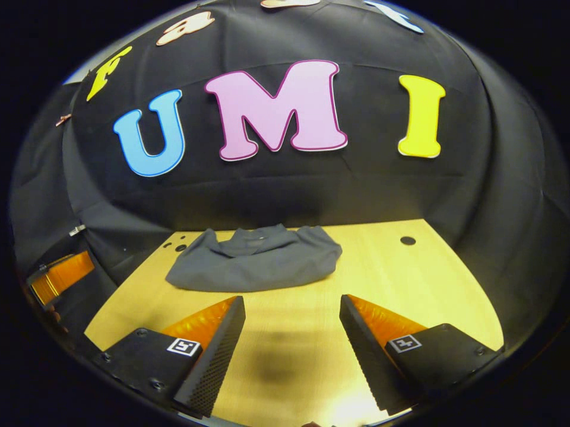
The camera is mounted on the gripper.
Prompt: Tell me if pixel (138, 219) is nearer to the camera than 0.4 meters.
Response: no

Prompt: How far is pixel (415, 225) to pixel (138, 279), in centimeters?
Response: 106.4

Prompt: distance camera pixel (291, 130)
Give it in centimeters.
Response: 46.3

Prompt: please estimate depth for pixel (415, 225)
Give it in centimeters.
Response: 59.3

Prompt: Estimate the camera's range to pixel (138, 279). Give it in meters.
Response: 0.513

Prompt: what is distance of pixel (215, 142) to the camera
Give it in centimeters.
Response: 50.2

